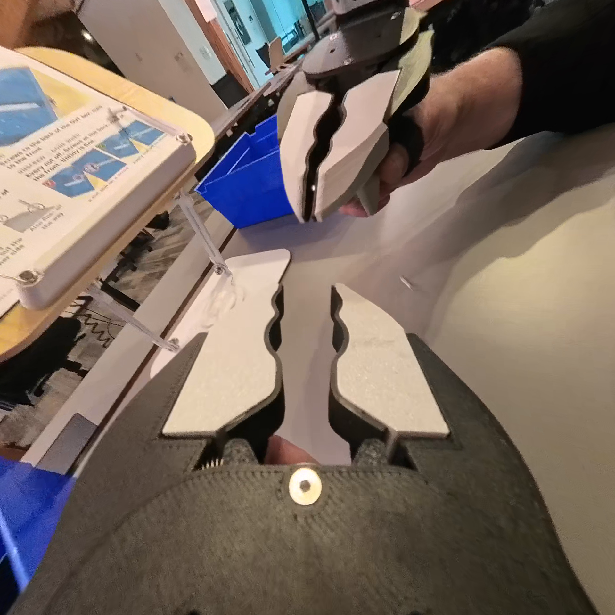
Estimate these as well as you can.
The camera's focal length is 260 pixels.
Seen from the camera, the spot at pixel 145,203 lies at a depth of 24 centimetres.
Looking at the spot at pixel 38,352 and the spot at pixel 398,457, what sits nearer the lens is the spot at pixel 398,457.
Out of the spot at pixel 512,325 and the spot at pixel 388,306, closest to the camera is the spot at pixel 512,325.
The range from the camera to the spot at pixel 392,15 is 16 centimetres.
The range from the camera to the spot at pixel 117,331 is 260 centimetres.
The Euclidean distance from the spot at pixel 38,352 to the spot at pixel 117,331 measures 111 centimetres.
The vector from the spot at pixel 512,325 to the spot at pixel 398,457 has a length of 17 centimetres.
